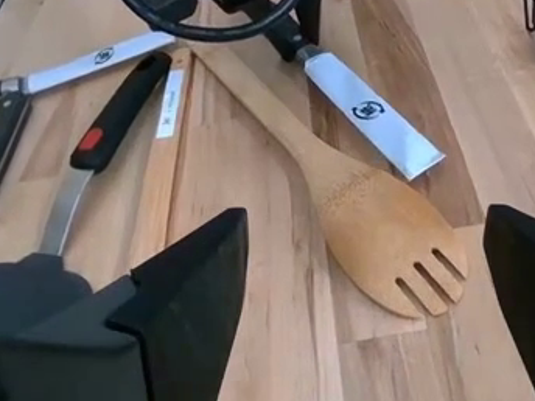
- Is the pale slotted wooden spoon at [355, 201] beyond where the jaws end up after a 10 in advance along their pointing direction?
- no
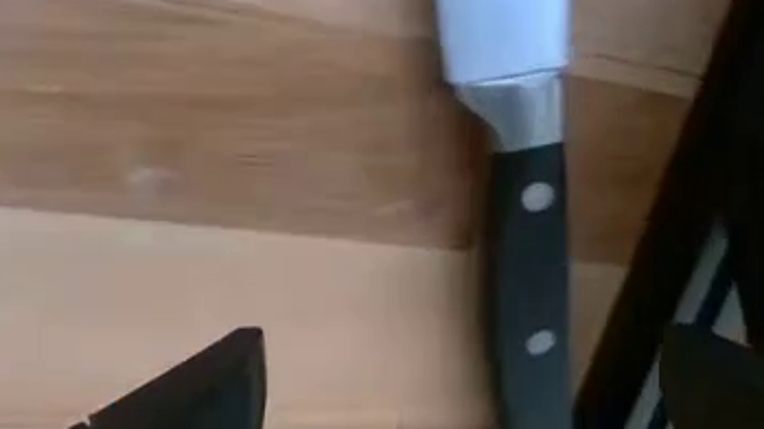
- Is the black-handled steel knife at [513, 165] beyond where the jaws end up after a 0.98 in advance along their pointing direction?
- yes
